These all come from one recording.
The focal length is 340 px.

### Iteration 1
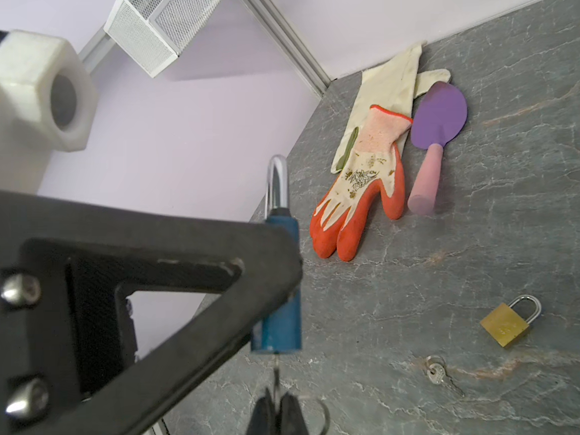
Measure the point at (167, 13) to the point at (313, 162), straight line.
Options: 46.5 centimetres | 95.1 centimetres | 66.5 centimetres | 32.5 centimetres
32.5 centimetres

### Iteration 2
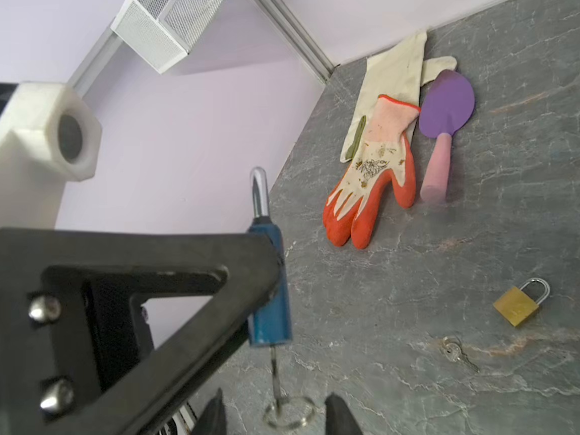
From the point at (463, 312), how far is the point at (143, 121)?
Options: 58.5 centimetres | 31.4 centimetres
58.5 centimetres

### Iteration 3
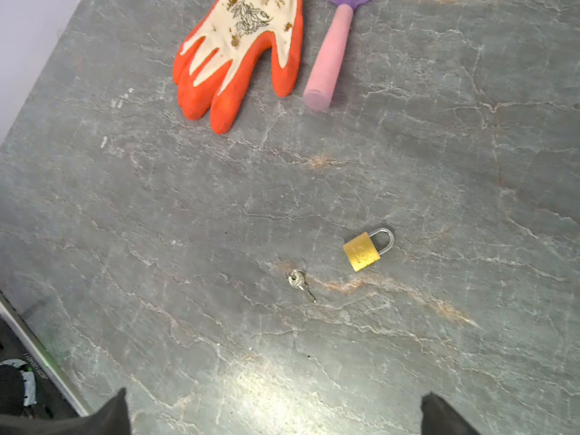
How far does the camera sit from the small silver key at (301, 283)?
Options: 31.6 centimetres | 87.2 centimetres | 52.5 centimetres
31.6 centimetres
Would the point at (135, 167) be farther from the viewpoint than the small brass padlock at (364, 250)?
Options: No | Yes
Yes
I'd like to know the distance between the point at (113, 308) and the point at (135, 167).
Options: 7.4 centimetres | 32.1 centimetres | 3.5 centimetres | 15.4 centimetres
15.4 centimetres

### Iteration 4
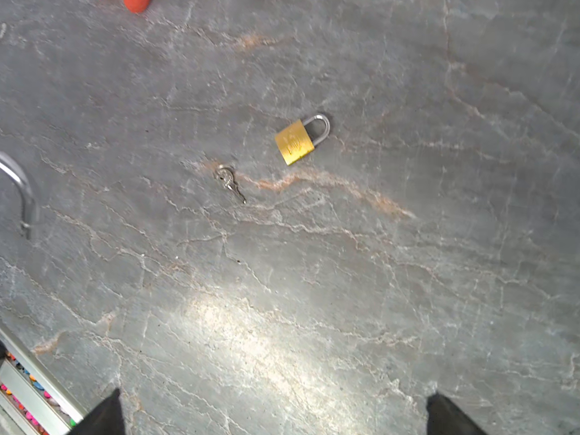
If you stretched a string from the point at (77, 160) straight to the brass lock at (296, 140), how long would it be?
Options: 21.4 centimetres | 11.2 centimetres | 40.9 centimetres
21.4 centimetres

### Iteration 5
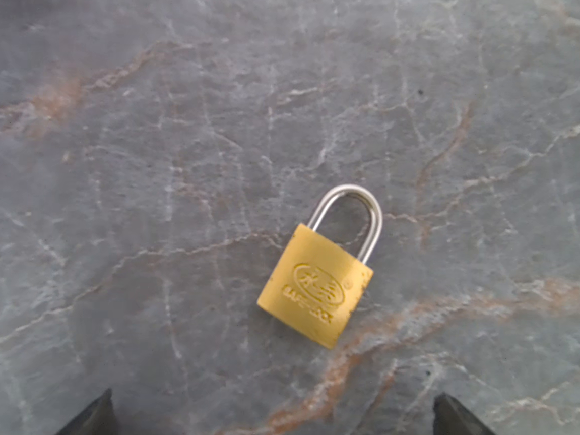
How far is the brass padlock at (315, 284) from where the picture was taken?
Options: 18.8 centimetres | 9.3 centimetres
9.3 centimetres
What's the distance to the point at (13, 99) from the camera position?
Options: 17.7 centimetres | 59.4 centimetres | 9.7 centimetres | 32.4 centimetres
9.7 centimetres

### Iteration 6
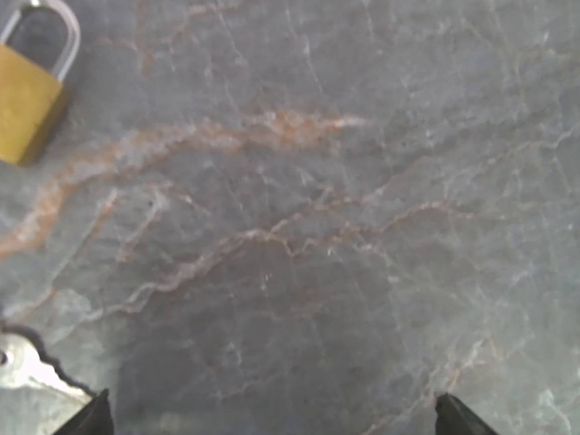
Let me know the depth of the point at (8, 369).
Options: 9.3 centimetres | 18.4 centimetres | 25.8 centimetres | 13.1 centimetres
9.3 centimetres
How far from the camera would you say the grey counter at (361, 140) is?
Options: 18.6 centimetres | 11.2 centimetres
11.2 centimetres
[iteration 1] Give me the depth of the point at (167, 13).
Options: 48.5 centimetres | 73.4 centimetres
48.5 centimetres
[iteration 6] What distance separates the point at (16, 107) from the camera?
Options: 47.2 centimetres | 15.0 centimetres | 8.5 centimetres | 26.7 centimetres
8.5 centimetres
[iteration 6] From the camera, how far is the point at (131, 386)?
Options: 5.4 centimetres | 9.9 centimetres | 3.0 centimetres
9.9 centimetres
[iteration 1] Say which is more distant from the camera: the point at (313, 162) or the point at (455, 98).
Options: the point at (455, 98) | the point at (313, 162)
the point at (313, 162)
